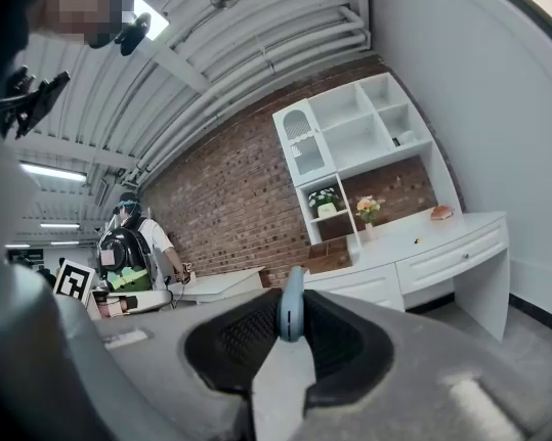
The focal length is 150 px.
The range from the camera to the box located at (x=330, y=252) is 2.2 ft.
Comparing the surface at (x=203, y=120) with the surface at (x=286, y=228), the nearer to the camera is the surface at (x=286, y=228).
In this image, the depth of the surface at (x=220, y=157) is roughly 5.7 ft.
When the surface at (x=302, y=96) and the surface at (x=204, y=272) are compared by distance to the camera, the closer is the surface at (x=302, y=96).
